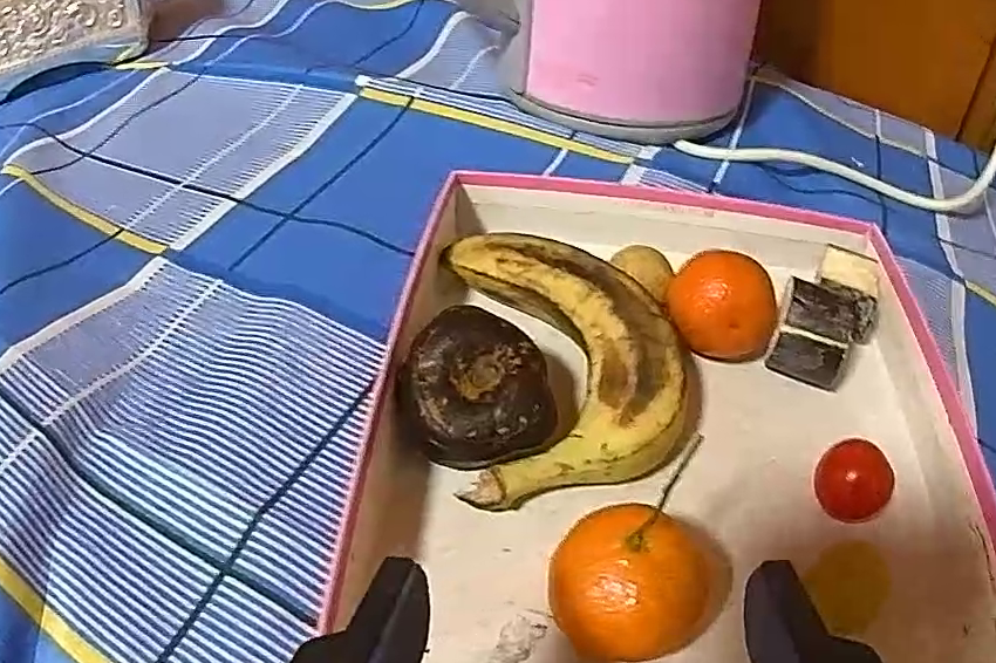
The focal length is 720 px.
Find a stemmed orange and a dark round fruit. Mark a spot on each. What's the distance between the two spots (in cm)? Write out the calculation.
Stemmed orange: at (632, 583), depth: about 16.4 cm
Dark round fruit: at (479, 388), depth: about 21.1 cm
Gap across the image: about 6.2 cm
Depth gap = 21.1 - 16.4 = 4.7 cm
Straight-line distance = sqrt(gap across the image^2 + depth gap^2) = sqrt(6.2^2 + 4.7^2) = 7.8 cm
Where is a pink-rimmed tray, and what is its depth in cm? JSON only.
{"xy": [941, 395], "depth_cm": 23.3}
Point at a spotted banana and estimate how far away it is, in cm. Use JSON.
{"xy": [614, 364], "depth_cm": 22.6}
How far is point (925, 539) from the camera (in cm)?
21.9
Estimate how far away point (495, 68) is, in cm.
41.5
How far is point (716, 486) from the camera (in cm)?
22.6
